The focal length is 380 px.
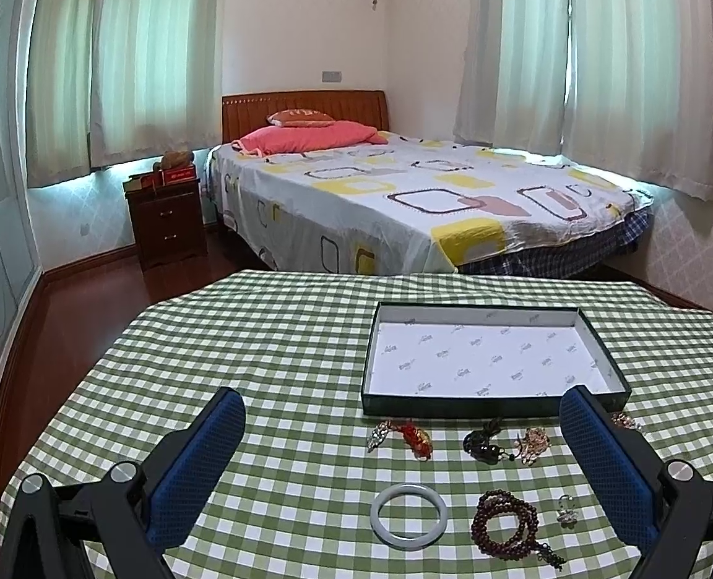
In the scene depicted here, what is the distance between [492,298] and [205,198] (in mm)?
2254

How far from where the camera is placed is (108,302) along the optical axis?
1.729 meters

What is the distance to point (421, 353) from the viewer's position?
523mm

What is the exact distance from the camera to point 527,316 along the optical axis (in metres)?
0.562

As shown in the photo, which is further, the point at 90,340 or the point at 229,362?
the point at 90,340

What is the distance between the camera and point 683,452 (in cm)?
29.6

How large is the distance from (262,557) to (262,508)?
0.055 meters

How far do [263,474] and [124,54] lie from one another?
2.484 m

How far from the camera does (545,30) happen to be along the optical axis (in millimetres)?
1516

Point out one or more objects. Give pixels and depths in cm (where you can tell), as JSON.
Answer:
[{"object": "shallow rectangular box", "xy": [497, 402], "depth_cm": 38.7}, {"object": "smooth round bangle", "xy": [410, 516]}]

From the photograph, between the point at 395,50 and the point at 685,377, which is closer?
the point at 685,377

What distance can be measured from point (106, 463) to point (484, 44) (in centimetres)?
253.3

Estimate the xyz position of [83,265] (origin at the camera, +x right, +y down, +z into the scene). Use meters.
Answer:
(-1.850, -0.152, 2.082)

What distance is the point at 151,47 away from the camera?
5.887ft

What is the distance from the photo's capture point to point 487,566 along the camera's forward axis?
0.245 metres

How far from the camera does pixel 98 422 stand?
0.397 m

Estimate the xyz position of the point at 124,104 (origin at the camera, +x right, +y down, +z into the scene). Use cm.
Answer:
(-146.8, -110.6, 182.9)

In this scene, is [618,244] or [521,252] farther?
[618,244]
